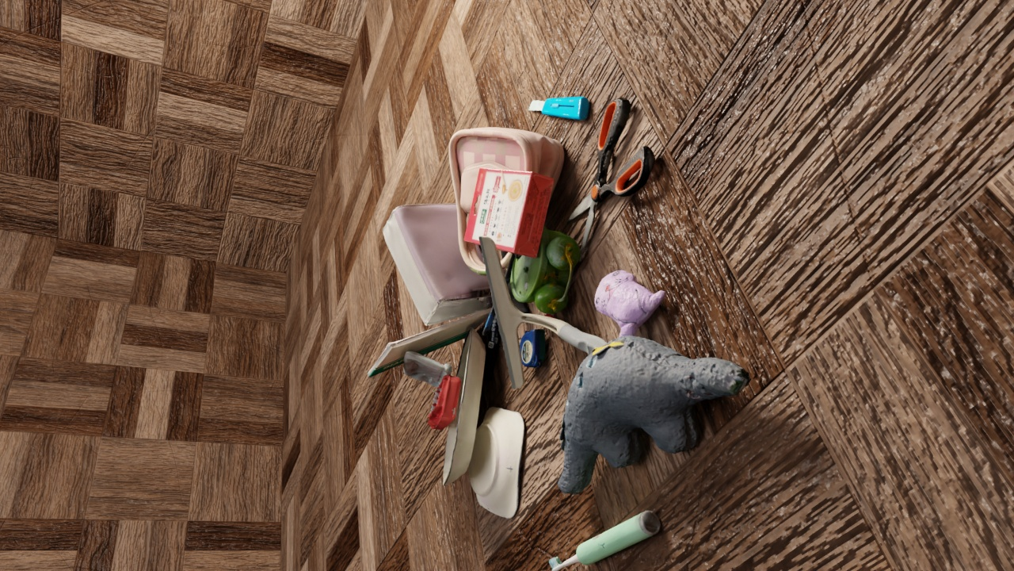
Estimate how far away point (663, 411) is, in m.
0.752
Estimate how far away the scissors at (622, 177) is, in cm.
97.2
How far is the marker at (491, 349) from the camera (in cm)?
122.7
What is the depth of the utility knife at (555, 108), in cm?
114.8
